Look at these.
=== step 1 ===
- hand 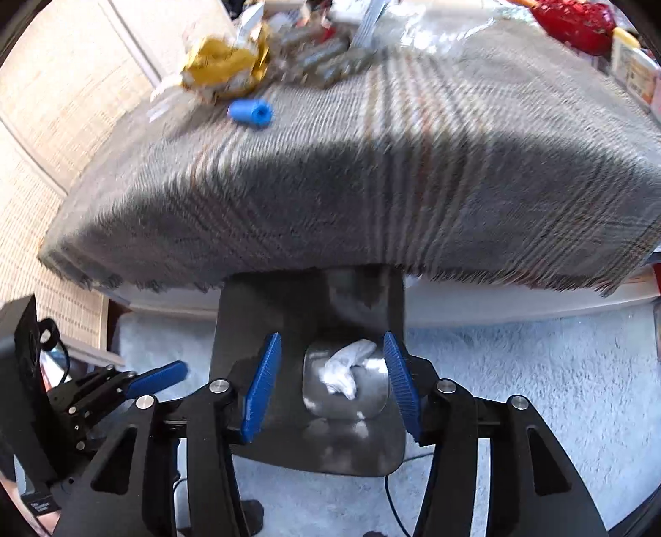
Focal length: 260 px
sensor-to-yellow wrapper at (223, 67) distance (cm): 12.2
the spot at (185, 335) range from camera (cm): 53.4
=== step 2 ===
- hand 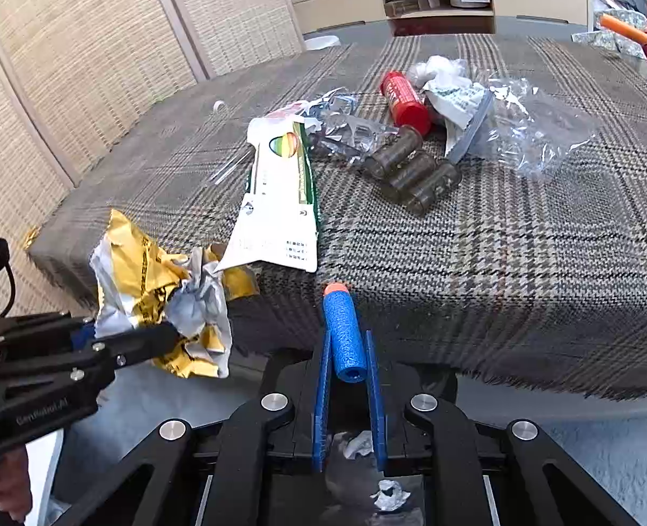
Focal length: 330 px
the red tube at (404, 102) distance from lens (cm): 23.0
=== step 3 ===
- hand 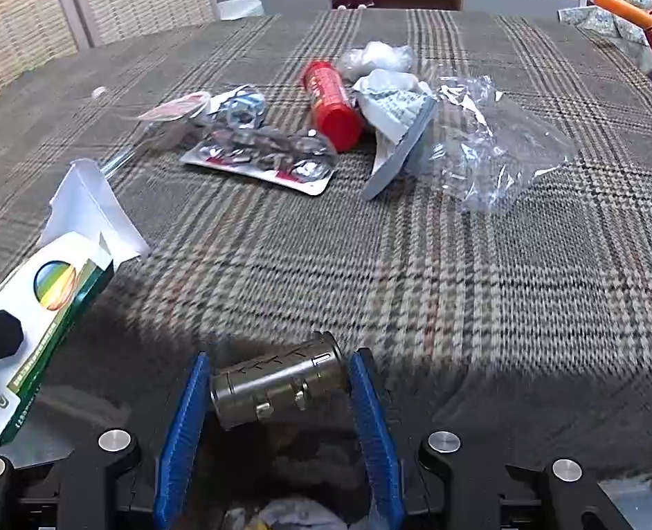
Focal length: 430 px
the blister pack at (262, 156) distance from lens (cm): 26.3
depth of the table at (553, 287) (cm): 18.5
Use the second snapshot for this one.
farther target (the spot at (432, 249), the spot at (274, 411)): spot at (432, 249)
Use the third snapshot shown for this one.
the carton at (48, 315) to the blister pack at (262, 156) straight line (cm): 16.8
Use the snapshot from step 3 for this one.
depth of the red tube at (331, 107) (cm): 25.2
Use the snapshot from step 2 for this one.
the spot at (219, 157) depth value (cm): 33.4
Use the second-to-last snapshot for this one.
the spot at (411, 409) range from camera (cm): 7.2
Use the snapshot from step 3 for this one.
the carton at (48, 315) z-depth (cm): 13.6
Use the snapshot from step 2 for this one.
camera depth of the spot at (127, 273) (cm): 14.9
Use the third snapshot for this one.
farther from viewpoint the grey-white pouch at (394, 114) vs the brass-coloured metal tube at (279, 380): grey-white pouch
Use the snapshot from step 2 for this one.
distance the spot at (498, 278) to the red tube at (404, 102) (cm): 15.8
